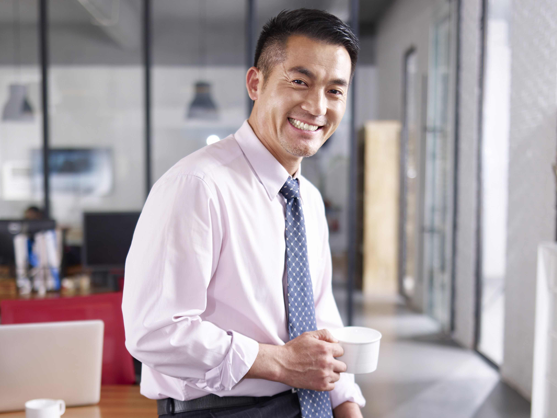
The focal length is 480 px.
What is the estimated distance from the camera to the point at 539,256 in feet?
8.00

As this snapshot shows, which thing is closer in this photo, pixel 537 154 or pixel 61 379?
pixel 61 379

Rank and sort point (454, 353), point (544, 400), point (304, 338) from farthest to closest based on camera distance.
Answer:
point (454, 353) → point (544, 400) → point (304, 338)

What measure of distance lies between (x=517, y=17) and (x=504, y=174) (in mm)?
1166

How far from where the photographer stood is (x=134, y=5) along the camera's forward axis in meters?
5.05

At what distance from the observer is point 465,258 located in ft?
14.0

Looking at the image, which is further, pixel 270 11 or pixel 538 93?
pixel 270 11

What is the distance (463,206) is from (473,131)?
0.69 m

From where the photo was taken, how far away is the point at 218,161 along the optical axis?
104cm

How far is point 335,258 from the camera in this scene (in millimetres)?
5616

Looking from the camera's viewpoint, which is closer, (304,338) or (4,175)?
(304,338)

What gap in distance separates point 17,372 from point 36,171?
4090mm

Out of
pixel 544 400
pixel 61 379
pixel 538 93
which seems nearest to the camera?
pixel 61 379

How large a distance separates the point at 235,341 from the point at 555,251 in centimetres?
201

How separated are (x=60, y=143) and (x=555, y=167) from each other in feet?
14.6

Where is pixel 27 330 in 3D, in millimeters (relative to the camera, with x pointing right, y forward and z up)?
(-677, 1294, -327)

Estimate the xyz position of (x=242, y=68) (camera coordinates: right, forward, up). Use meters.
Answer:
(-0.38, 5.07, 1.49)

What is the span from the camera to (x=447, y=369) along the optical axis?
373cm

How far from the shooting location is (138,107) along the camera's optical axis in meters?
4.99

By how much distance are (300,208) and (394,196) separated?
5727mm

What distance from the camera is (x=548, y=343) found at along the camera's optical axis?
240 centimetres

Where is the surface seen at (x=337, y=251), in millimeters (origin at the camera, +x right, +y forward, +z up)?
(705, 5689, -501)

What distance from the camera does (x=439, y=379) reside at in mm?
3529
